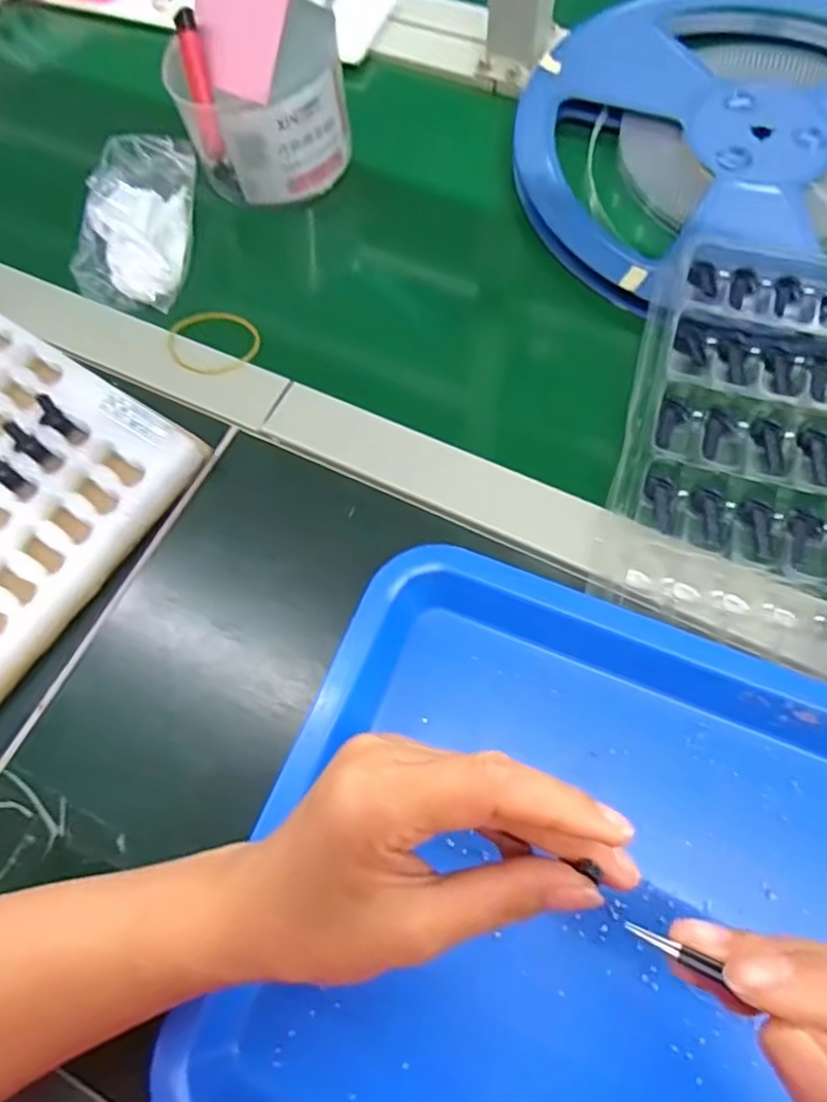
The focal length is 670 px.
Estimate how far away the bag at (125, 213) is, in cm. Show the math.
Endpoints: (157, 135), (121, 312)
Real size ~ 12.2 cm
Size in the image = sqrt((157 - 121)**2 + (312 - 135)**2) = 181 px
Depth = focal length * real size / size in the image = 670 * 12.2 / 181 = 45.2 cm
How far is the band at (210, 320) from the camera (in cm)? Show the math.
Endpoints: (166, 344), (261, 344)
Real size ~ 6.1 cm
Size in the image = 261 - 166 = 95 px
Depth = focal length * real size / size in the image = 670 * 6.1 / 95 = 43.0 cm
